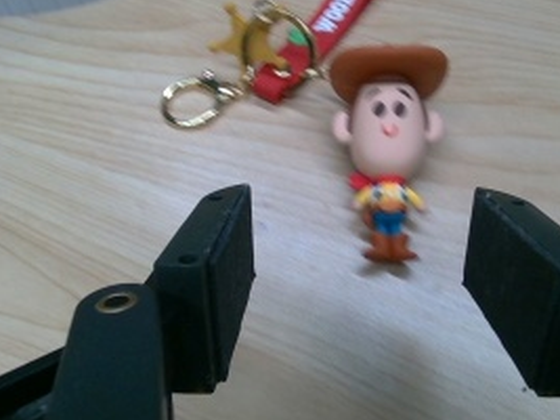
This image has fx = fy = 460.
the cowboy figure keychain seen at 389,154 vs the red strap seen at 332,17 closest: cowboy figure keychain
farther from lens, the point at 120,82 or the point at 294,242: point at 120,82
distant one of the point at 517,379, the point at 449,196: point at 449,196
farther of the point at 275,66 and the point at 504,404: point at 275,66
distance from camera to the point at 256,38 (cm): 17.0
